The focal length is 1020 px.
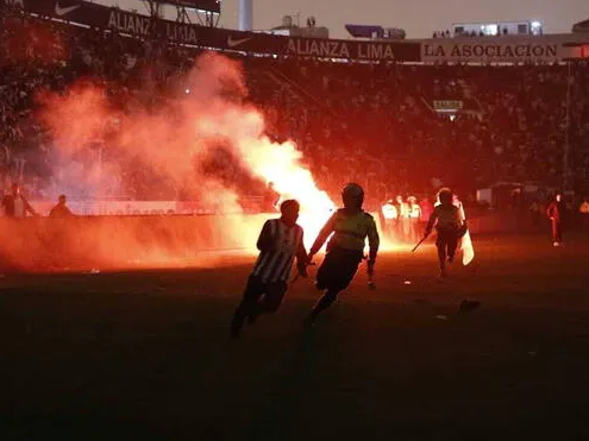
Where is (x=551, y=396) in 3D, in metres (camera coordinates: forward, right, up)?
(7.77, 1.97, -1.35)

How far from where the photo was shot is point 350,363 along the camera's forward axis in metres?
9.27

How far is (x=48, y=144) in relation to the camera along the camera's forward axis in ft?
101

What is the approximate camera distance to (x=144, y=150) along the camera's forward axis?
34277mm

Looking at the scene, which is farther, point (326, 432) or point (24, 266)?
point (24, 266)

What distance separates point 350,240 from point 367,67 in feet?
167

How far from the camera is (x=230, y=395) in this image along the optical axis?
25.4 feet

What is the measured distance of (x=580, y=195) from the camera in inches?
2192

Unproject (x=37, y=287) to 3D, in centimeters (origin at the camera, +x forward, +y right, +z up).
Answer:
(1690, -427, -111)

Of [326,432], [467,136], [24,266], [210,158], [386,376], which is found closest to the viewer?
[326,432]

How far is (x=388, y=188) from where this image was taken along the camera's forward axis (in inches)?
1783

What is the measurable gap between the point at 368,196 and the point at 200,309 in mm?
28987

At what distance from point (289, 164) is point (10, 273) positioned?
1343 cm

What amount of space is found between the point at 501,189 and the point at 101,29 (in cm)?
2254

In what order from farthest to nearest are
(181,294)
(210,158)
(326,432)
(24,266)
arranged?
(210,158)
(24,266)
(181,294)
(326,432)

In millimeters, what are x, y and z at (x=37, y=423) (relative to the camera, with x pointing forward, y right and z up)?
(6712, -1695, -1342)

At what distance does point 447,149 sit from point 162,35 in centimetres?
1824

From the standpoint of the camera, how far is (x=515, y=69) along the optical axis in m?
64.8

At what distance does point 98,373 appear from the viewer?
341 inches

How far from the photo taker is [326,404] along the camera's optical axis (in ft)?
24.3

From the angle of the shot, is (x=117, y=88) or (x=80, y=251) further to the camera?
(x=117, y=88)

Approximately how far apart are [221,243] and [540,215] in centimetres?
2727
